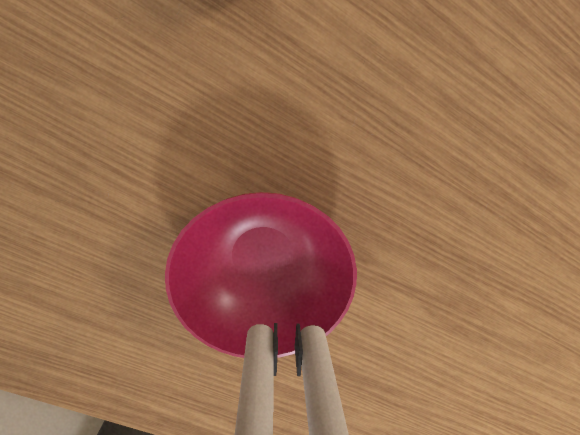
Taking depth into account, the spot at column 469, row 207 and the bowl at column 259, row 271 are 216 mm apart.
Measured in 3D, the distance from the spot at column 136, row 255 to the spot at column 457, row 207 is 316 mm.
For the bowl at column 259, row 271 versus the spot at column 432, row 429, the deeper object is the spot at column 432, row 429.
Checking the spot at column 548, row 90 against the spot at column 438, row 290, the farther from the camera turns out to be the spot at column 438, row 290.
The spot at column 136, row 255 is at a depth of 254 mm.
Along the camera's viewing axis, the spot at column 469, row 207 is 271 mm out.
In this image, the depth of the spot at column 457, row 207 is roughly 270 mm.
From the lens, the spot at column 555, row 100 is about 243 mm away.
